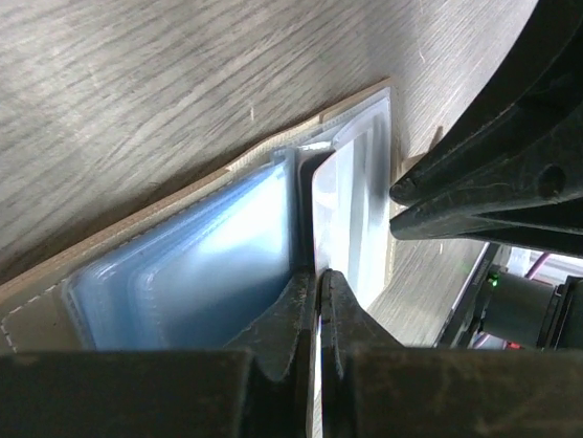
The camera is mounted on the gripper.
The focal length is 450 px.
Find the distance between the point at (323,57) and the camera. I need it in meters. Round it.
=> 0.14 meters
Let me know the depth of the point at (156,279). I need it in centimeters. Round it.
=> 10 centimeters
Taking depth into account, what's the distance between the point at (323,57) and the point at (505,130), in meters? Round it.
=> 0.06 meters
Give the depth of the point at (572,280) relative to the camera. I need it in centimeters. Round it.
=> 37 centimeters
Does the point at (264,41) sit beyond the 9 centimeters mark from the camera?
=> yes
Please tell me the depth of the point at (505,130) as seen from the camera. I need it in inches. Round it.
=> 5 inches
